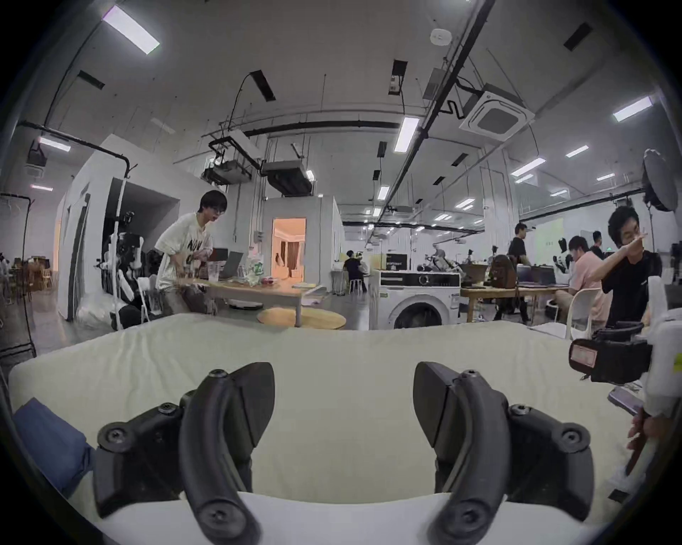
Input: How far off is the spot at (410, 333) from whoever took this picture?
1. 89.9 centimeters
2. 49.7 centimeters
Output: 1
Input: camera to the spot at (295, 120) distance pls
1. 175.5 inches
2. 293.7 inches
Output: 1
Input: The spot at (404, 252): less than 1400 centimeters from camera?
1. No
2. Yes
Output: 2
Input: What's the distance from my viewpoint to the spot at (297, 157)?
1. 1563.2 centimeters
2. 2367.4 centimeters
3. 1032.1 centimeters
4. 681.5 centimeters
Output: 4
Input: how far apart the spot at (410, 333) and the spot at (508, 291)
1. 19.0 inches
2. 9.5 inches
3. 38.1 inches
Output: 3
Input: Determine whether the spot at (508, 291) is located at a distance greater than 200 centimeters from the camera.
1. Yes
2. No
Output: 2
